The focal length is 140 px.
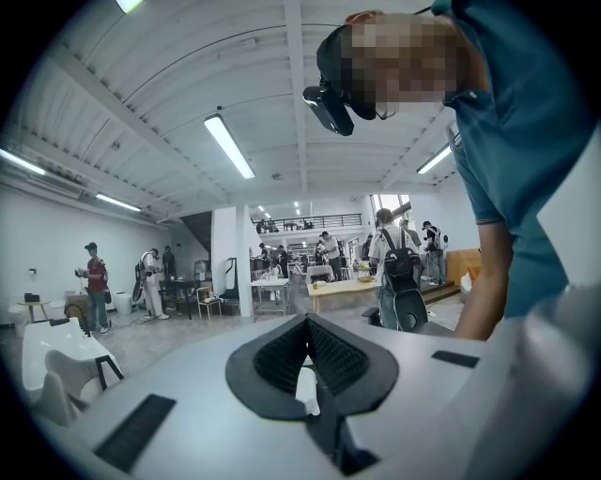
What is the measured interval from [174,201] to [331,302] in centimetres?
439.3

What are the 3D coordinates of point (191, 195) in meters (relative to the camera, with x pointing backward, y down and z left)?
(-2.868, -1.154, 2.742)

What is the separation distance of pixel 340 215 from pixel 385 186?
2.50 meters

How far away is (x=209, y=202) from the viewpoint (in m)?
3.15

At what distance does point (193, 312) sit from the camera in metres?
2.87

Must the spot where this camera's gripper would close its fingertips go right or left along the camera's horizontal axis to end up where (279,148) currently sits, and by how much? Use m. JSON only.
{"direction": "left", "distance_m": 0.357}

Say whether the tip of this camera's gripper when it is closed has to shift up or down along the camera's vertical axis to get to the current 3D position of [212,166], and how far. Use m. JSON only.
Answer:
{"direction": "up", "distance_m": 1.400}

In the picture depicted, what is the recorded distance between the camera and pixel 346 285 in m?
2.13

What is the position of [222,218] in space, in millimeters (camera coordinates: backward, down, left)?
(-3590, -642, 2220)

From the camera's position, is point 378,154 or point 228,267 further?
point 228,267

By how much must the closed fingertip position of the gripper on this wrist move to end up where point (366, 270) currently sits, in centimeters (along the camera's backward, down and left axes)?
(-214.9, 43.9, -110.2)

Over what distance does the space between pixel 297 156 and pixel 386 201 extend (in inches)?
193.40

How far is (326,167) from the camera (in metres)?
2.52

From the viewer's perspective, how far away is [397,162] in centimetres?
228.2

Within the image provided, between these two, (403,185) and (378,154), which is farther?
(403,185)

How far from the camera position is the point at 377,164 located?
240.4 centimetres

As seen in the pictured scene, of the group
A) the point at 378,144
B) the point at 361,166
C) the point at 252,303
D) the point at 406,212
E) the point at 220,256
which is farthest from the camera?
the point at 406,212

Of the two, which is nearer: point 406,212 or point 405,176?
point 405,176

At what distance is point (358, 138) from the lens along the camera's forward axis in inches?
69.56

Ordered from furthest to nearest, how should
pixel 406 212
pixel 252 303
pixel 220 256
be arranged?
pixel 406 212 → pixel 220 256 → pixel 252 303

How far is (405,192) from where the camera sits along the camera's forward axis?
10.120 feet

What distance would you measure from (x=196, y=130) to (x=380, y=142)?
2699 millimetres

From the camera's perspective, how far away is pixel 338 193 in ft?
10.36

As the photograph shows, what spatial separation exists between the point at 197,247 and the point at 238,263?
2617 mm

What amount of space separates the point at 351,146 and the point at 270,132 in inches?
50.41

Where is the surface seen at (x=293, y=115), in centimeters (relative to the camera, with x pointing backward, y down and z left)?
(-137.9, -155.0, 10.2)

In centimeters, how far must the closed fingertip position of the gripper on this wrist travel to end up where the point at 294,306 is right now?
343.7
